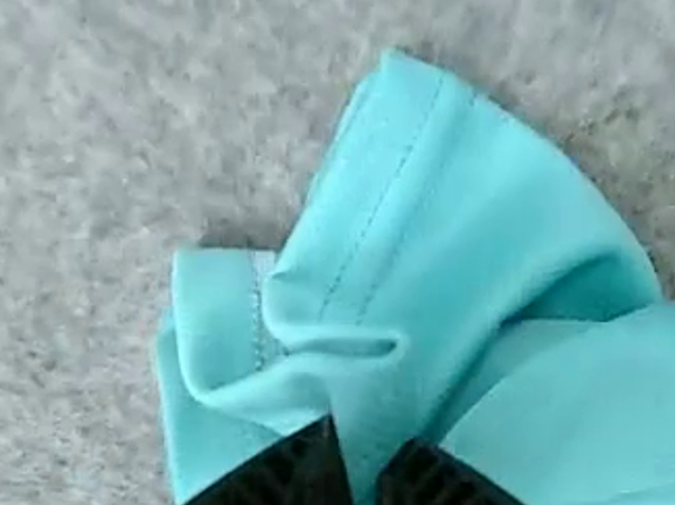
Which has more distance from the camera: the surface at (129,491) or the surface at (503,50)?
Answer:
The more distant is the surface at (129,491).
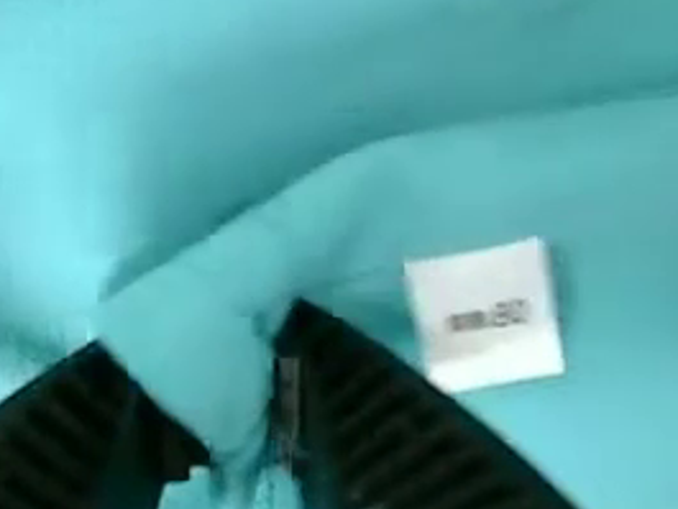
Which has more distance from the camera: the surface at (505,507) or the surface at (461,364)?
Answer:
The more distant is the surface at (461,364).
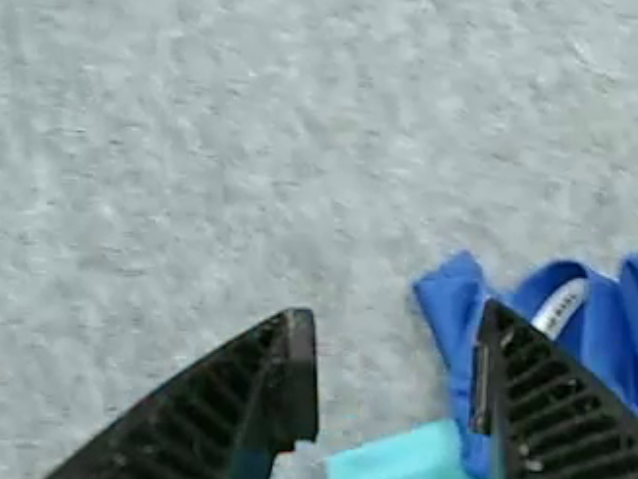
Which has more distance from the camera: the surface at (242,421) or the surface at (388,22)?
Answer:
The more distant is the surface at (388,22).
